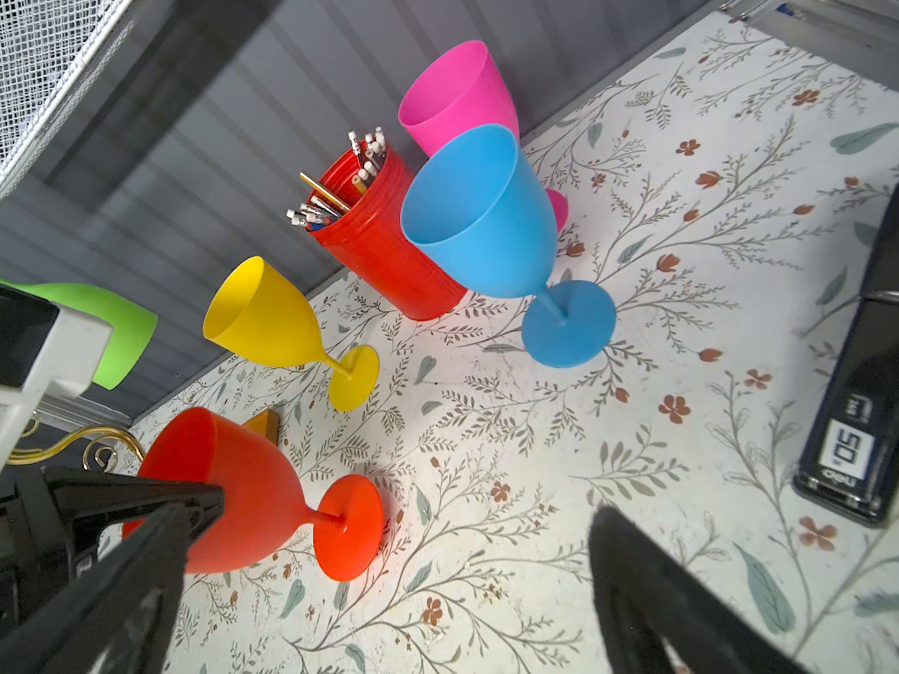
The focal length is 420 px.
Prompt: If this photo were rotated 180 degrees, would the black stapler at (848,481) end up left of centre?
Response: yes

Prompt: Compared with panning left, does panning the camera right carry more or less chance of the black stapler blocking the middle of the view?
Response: more

